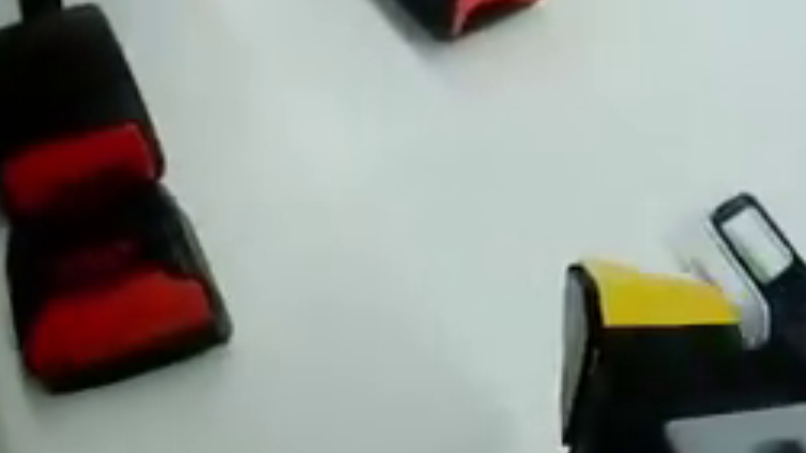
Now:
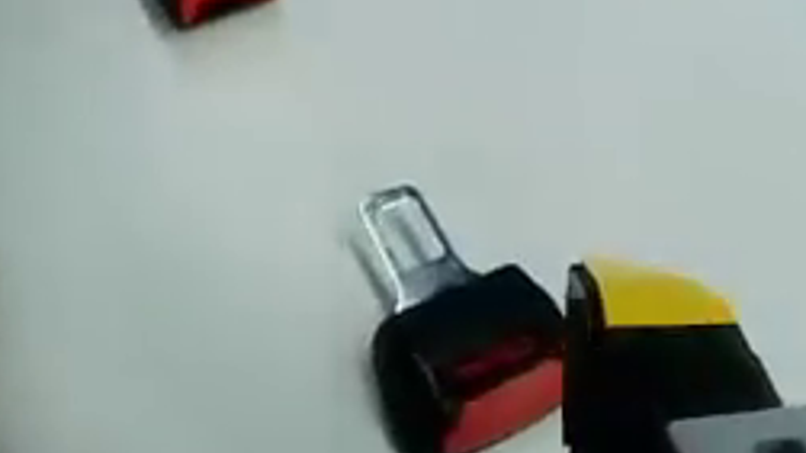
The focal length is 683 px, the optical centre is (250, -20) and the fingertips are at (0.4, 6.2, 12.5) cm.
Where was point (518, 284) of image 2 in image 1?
out of view
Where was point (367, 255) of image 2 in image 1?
[715, 269]
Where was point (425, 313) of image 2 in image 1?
[797, 320]
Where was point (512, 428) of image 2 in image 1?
out of view
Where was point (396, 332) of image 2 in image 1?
[779, 342]
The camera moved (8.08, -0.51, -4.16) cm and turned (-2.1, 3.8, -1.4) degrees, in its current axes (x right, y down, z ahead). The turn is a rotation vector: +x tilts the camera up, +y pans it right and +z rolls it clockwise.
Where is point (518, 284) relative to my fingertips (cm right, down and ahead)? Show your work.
In image 1: out of view, so can't triangulate
Depth by eye ≈ 16.0 cm
Right of the camera ≈ 7.2 cm
Down from the camera ≈ 8.2 cm
Offset = (right, down, depth) − fingertips = (7.2, 8.2, 16.0) − (0.4, 6.2, 12.5) = (6.8, 2.0, 3.5) cm
If I closed now, would that point be between the fingertips? no
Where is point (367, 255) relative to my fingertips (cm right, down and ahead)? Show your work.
In image 1: (715, 269)
Lens distortion: too large to triangulate
Depth by eye ≈ 20.1 cm
Right of the camera ≈ 3.7 cm
Down from the camera ≈ 8.7 cm
Offset = (right, down, depth) − fingertips = (3.7, 8.7, 20.1) − (0.4, 6.2, 12.5) = (3.3, 2.5, 7.6) cm
If I closed now, would that point be between the fingertips? no
